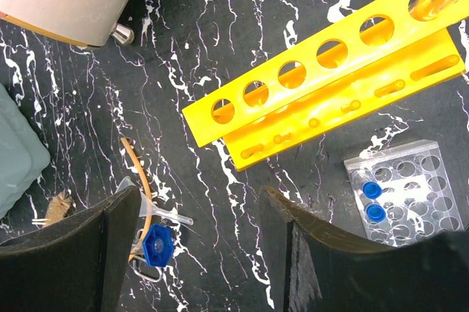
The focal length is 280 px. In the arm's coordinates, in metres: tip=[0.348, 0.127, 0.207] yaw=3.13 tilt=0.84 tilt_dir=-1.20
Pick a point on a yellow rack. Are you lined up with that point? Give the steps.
Yellow rack: pixel (326, 78)
Going straight down, the gripper lands at: (264, 158)
Offset right in the image ≈ 0.062 m
Offset up in the image ≈ 0.071 m
Image right, in the arm's axes = (cos(yaw), sin(yaw)) = (cos(3.13), sin(3.13)) = (-1.000, 0.012)
Image up, in the arm's axes = (-sin(yaw), cos(yaw)) = (-0.012, -1.000)
Move = offset right · image right + offset up · image up = 0.062 · (-1.000, 0.012) + 0.071 · (-0.012, -1.000) = (-0.063, -0.070) m
Target = tip + move = (0.348, 0.127) + (-0.063, -0.070) = (0.285, 0.057) m
Distance to move = √((-0.063)² + (-0.070)²) = 0.094 m
Lined up (within 0.02 m)? 0.094 ≥ 0.02, so no
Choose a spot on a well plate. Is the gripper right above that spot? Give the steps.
Well plate: pixel (404, 191)
Going straight down, the gripper lands at: (264, 158)
Offset right in the image ≈ 0.135 m
Offset up in the image ≈ -0.026 m
Image right, in the arm's axes = (cos(yaw), sin(yaw)) = (cos(3.13), sin(3.13)) = (-1.000, 0.012)
Image up, in the arm's axes = (-sin(yaw), cos(yaw)) = (-0.012, -1.000)
Move = offset right · image right + offset up · image up = 0.135 · (-1.000, 0.012) + (-0.026) · (-0.012, -1.000) = (-0.135, 0.028) m
Target = tip + move = (0.348, 0.127) + (-0.135, 0.028) = (0.213, 0.155) m
Distance to move = √((-0.135)² + 0.028²) = 0.138 m
Lined up (within 0.02 m)? 0.138 ≥ 0.02, so no
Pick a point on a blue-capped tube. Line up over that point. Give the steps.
Blue-capped tube: pixel (372, 190)
Going straight down, the gripper lands at: (264, 158)
Offset right in the image ≈ 0.099 m
Offset up in the image ≈ -0.016 m
Image right, in the arm's axes = (cos(yaw), sin(yaw)) = (cos(3.13), sin(3.13)) = (-1.000, 0.012)
Image up, in the arm's axes = (-sin(yaw), cos(yaw)) = (-0.012, -1.000)
Move = offset right · image right + offset up · image up = 0.099 · (-1.000, 0.012) + (-0.016) · (-0.012, -1.000) = (-0.099, 0.017) m
Target = tip + move = (0.348, 0.127) + (-0.099, 0.017) = (0.249, 0.144) m
Distance to move = √((-0.099)² + 0.017²) = 0.100 m
Already lined up (within 0.02 m)? 0.100 ≥ 0.02, so no
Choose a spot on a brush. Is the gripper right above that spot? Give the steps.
Brush: pixel (58, 208)
Going straight down, the gripper lands at: (264, 158)
Offset right in the image ≈ -0.307 m
Offset up in the image ≈ -0.088 m
Image right, in the arm's axes = (cos(yaw), sin(yaw)) = (cos(3.13), sin(3.13)) = (-1.000, 0.012)
Image up, in the arm's axes = (-sin(yaw), cos(yaw)) = (-0.012, -1.000)
Move = offset right · image right + offset up · image up = -0.307 · (-1.000, 0.012) + (-0.088) · (-0.012, -1.000) = (0.308, 0.084) m
Target = tip + move = (0.348, 0.127) + (0.308, 0.084) = (0.656, 0.211) m
Distance to move = √(0.308² + 0.084²) = 0.319 m
Lined up (within 0.02 m)? 0.319 ≥ 0.02, so no
